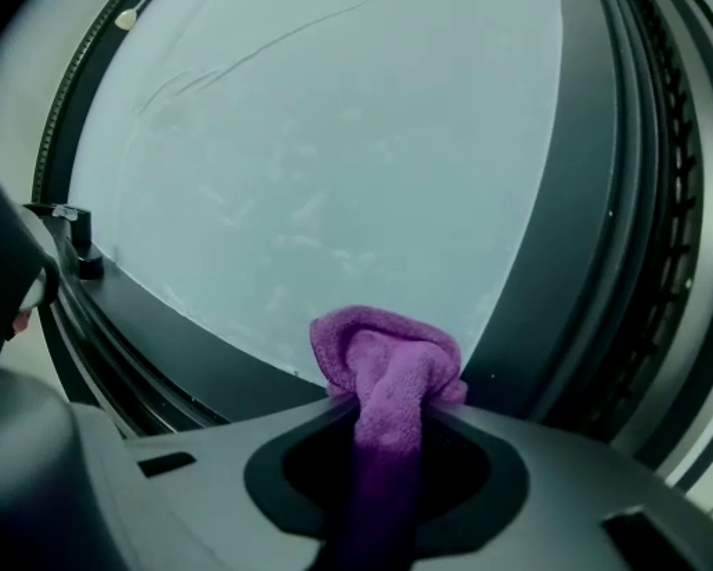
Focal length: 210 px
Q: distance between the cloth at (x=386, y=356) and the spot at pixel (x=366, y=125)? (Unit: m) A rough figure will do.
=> That's roughly 0.13 meters.
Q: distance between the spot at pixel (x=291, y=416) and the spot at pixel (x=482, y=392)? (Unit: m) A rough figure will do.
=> That's roughly 0.11 meters.
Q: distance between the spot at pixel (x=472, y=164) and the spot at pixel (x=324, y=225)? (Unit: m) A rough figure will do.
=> That's roughly 0.09 meters.
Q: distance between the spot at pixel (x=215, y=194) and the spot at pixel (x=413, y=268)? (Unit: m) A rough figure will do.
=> That's roughly 0.14 meters.
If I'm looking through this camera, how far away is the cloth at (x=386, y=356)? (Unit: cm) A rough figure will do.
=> About 10 centimeters.
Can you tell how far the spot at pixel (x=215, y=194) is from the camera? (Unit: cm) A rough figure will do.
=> Roughly 13 centimeters.
